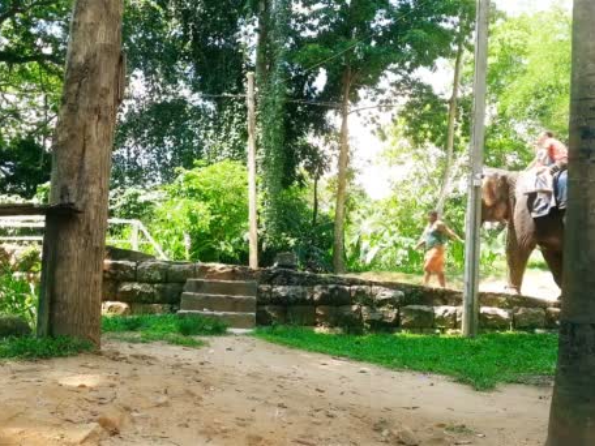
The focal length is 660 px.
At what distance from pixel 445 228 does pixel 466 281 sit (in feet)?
9.90

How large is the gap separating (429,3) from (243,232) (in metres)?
9.13

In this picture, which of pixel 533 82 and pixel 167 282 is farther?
pixel 533 82

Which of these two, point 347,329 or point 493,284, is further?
point 493,284

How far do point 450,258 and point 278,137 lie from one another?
6281 mm

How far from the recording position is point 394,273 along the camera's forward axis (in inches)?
670

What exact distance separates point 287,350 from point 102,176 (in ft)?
10.9

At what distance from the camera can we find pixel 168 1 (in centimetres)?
2199

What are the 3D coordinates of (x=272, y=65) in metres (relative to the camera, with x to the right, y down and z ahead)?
(-0.80, -4.93, 20.81)

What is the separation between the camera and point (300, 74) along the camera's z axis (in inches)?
827

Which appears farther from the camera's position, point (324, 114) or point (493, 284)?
point (324, 114)

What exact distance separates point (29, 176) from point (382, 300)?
1648 centimetres

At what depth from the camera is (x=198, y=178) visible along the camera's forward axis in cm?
1690

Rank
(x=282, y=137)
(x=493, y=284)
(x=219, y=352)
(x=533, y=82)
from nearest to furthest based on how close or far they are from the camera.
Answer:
(x=219, y=352)
(x=493, y=284)
(x=282, y=137)
(x=533, y=82)

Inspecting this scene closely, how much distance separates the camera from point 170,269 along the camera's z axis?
1121cm

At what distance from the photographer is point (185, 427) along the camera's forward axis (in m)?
4.24

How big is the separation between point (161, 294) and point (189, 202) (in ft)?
16.8

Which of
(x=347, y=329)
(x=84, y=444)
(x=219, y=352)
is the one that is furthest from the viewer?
(x=347, y=329)

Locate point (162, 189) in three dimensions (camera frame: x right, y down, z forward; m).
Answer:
(-3.80, -0.94, 18.73)

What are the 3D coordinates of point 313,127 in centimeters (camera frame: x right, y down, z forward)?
(54, -316, 2190)

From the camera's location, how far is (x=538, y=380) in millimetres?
7435

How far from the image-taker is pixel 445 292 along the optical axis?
11.8 metres

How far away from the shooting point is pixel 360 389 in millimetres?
6526
